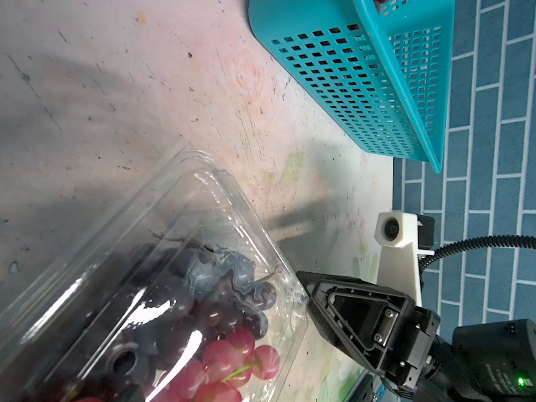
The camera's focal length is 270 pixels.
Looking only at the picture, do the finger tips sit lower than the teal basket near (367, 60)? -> yes
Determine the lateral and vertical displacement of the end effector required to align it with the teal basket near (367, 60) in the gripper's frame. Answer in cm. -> right: 6.7cm, up: 10.3cm
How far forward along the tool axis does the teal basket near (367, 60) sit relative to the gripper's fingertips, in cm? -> 17.6cm
